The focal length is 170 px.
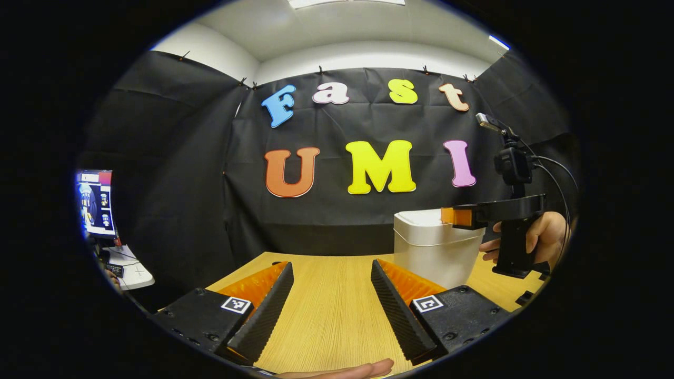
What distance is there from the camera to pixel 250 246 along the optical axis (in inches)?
31.49

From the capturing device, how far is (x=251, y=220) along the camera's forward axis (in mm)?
807

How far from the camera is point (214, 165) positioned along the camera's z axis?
2.395ft

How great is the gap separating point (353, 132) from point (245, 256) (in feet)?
3.22

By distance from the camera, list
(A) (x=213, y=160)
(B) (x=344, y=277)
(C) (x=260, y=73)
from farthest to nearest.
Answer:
1. (C) (x=260, y=73)
2. (A) (x=213, y=160)
3. (B) (x=344, y=277)

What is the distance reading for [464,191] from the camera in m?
0.74

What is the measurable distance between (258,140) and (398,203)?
33.69 inches

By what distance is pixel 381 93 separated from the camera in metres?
0.82

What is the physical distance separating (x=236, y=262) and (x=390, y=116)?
1311mm

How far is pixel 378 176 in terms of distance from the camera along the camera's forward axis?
80.2 cm

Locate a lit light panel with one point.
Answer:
(344,3)

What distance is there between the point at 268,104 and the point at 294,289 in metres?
1.11

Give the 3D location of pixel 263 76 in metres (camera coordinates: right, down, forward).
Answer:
(-0.550, -1.015, 0.896)

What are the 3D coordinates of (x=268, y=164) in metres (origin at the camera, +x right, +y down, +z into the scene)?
(-0.355, -0.176, 0.835)

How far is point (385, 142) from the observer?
2.662 feet

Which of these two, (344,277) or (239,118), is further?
(239,118)

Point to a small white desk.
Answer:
(132,269)

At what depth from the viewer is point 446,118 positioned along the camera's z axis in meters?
0.75

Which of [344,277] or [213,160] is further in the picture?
[213,160]
